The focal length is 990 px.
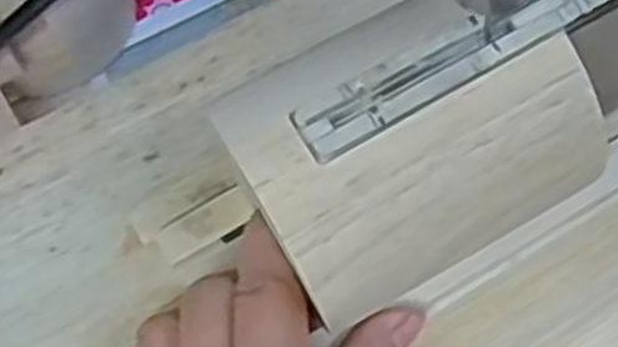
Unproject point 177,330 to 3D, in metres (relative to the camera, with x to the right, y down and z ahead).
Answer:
(-0.039, 0.047, 0.303)

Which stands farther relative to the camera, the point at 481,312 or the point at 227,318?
the point at 481,312

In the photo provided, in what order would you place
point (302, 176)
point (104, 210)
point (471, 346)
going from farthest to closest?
point (104, 210) > point (471, 346) > point (302, 176)

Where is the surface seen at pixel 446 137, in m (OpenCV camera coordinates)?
(0.038, -0.010, 0.273)

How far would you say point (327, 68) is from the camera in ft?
0.930

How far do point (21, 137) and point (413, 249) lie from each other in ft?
0.590

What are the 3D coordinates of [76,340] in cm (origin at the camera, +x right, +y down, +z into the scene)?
(-7.9, 5.8, 35.3)

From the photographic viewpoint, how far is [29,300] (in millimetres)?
361

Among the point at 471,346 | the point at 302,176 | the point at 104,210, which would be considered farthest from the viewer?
the point at 104,210

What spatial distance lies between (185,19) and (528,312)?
0.673 ft

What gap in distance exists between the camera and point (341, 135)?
0.274 m

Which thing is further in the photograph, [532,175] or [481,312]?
[481,312]

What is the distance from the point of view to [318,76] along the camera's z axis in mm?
282

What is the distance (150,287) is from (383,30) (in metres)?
0.131

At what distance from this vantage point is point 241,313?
11.39 inches

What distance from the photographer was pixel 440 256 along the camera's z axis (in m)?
0.284

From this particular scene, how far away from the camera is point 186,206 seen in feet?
1.178

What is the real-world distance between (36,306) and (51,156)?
0.192 feet

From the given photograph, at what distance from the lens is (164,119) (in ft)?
1.268

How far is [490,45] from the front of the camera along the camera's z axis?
27.6cm

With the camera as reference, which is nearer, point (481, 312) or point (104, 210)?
point (481, 312)

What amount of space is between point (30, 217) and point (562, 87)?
20.2 centimetres
